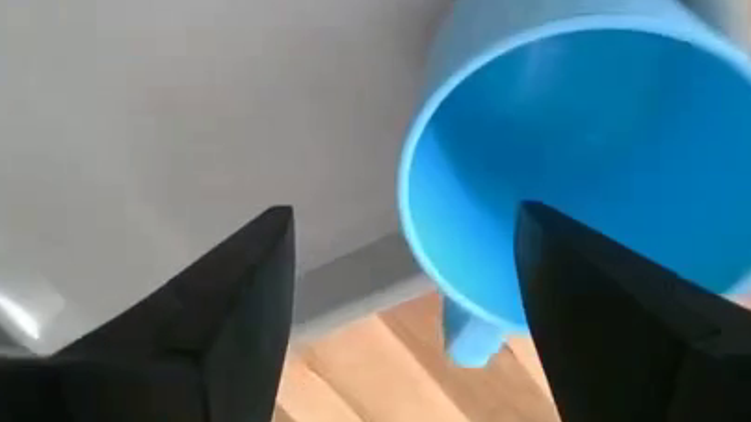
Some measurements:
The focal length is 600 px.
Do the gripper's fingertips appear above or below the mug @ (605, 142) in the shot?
below
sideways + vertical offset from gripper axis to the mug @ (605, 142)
0.079 metres to the right, then 0.023 metres down
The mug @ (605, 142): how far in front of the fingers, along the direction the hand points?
0.097 metres
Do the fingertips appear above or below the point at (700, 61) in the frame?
below
